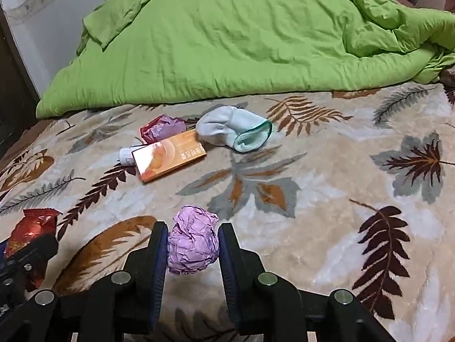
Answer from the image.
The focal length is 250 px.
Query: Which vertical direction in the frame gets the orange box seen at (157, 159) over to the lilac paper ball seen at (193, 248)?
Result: down
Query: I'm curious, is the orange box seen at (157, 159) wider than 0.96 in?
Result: yes
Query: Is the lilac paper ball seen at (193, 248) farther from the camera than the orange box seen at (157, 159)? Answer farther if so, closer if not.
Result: closer
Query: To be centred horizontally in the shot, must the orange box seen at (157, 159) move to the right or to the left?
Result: right
